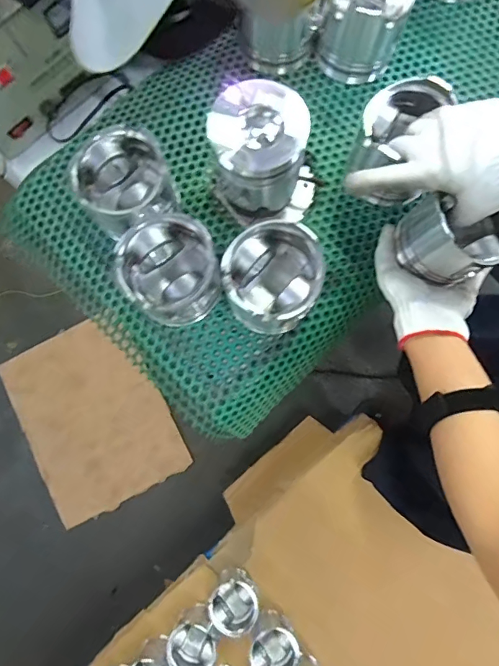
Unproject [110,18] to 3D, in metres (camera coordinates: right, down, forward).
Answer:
(-0.136, -0.307, 0.440)

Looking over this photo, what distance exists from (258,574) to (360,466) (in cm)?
30.8

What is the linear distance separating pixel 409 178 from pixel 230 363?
0.820 feet

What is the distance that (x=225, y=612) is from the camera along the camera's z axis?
869 mm

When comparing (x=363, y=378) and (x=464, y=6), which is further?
(x=363, y=378)

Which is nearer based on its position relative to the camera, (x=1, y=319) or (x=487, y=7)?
(x=487, y=7)

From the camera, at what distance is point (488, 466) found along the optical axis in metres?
0.344

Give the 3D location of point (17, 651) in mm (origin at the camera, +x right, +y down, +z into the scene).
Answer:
(-641, 877, 1244)

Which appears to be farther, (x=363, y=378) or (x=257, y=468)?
(x=363, y=378)

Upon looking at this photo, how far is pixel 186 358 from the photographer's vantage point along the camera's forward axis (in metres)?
0.484

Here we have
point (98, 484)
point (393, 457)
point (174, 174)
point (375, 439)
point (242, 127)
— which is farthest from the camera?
point (98, 484)

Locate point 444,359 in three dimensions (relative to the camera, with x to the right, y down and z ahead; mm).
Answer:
(178, 24, 410)

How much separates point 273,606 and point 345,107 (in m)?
0.922

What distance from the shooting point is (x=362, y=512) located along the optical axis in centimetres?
93.8

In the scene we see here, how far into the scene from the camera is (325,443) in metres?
1.087

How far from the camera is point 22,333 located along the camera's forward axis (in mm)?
1331

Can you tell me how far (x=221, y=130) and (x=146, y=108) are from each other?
0.180 meters

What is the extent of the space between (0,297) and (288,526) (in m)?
1.047

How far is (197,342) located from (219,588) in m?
0.634

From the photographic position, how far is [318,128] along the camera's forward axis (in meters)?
0.527

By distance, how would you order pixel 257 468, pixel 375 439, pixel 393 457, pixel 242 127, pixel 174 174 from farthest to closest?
pixel 257 468
pixel 375 439
pixel 393 457
pixel 174 174
pixel 242 127

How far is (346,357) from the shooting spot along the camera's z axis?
1.293 meters

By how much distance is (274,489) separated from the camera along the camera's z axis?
1099mm
